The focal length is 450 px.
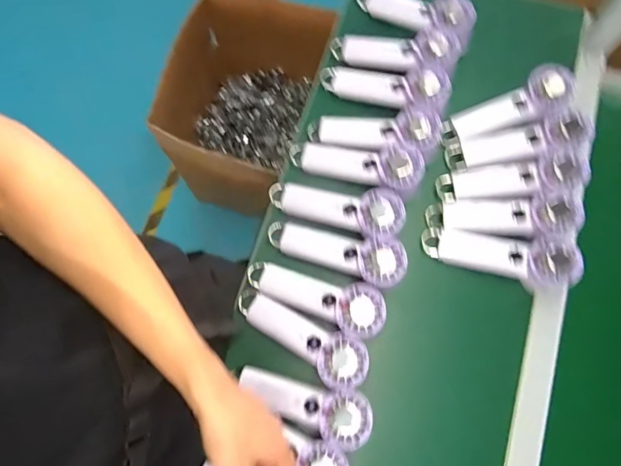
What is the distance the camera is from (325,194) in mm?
651

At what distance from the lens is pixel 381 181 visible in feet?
2.088

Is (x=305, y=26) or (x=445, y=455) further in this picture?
(x=305, y=26)

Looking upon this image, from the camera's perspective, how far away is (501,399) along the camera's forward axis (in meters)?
0.620

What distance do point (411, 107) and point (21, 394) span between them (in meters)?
0.578

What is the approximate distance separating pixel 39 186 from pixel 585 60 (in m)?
0.798

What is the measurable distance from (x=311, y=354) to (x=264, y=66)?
3.580ft

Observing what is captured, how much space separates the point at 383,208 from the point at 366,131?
0.142 m

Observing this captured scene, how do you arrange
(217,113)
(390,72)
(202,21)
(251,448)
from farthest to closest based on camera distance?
1. (217,113)
2. (202,21)
3. (390,72)
4. (251,448)

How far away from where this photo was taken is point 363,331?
567 mm

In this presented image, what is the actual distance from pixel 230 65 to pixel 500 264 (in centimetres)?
110.0

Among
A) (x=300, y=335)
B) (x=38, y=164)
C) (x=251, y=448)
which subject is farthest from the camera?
(x=300, y=335)

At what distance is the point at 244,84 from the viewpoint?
4.820 feet

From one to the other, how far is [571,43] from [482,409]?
0.600m

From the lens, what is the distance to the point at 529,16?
2.532 feet

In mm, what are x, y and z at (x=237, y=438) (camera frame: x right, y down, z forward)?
(-62, 174, 379)

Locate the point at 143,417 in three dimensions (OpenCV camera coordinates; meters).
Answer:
(-0.146, 0.161, 0.391)

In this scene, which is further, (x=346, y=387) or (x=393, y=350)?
(x=393, y=350)

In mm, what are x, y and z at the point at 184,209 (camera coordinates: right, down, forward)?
(-511, -94, 1810)

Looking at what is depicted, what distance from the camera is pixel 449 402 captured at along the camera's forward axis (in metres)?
0.660

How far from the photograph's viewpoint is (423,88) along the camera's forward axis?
663 mm

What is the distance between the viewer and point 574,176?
24.34 inches
